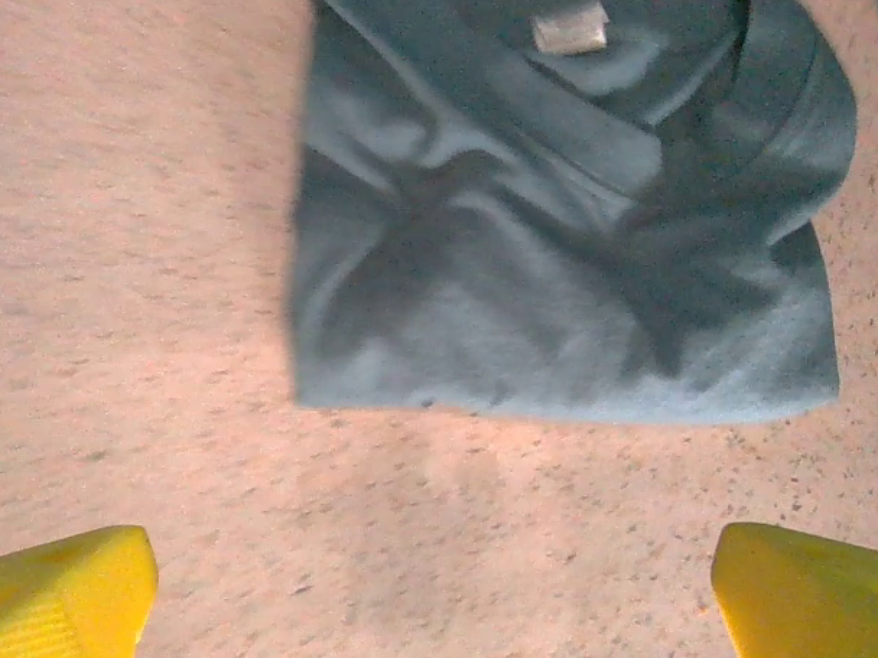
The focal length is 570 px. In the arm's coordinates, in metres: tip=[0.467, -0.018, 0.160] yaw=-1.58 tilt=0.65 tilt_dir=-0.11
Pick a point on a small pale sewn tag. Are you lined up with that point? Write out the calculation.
Small pale sewn tag: at (566, 29)
Where the gripper would land if lowered vertically: (406, 490)
Gap right in the image ≈ 0.061 m
Gap up in the image ≈ 0.178 m
Image right, in the arm's axes = (cos(yaw), sin(yaw)) = (cos(-1.58), sin(-1.58)) = (-0.009, -1.000)
Image up, in the arm's axes = (-sin(yaw), cos(yaw)) = (1.000, -0.009)
Move = gap right · image right + gap up · image up = 0.061 · (-0.009, -1.000) + 0.178 · (1.000, -0.009) = (0.177, -0.063) m
New position = tip + move = (0.467, -0.018) + (0.177, -0.063) = (0.644, -0.081) m
Length of the move = √(0.177² + (-0.063)²) = 0.188 m
Lined up (within 0.02 m)? 0.188 ≥ 0.02, so no
